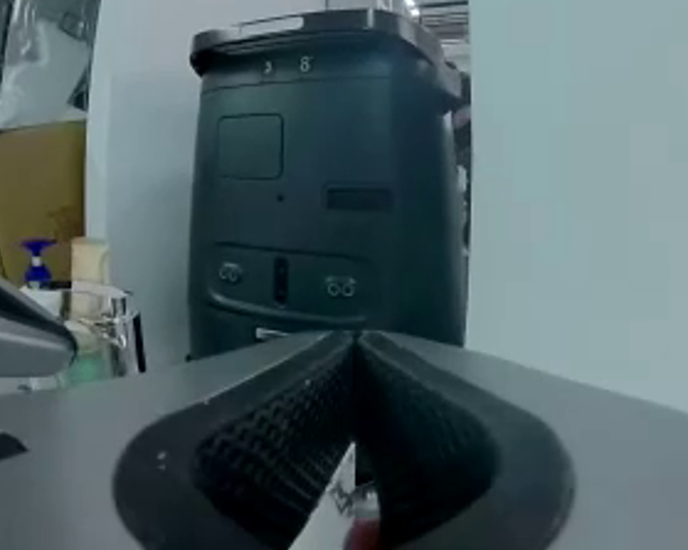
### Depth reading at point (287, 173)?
66.0 cm

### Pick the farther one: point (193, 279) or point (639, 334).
Point (193, 279)

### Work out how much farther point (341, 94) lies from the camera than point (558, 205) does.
35.2 cm

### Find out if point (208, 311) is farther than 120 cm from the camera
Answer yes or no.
No

